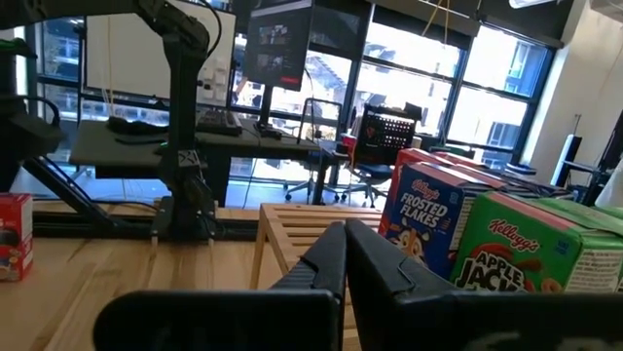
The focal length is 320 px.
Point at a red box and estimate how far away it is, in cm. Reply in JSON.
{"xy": [16, 203], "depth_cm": 42.8}
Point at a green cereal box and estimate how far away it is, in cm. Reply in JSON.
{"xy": [541, 245], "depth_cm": 17.4}
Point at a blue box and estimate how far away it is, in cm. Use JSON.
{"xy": [438, 193], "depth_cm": 24.2}
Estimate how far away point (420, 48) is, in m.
3.956
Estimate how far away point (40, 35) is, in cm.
278.0
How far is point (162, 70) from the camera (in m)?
3.002
